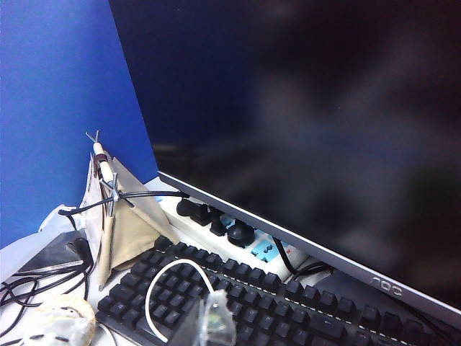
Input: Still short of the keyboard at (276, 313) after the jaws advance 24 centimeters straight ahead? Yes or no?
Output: no
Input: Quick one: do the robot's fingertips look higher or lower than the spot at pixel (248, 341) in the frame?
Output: higher
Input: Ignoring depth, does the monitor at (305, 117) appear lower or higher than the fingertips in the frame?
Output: higher
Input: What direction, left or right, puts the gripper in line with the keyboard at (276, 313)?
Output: right
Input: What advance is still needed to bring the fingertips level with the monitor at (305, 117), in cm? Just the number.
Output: 15.3
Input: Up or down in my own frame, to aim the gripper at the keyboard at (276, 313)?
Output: down
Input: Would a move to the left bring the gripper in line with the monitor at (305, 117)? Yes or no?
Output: no
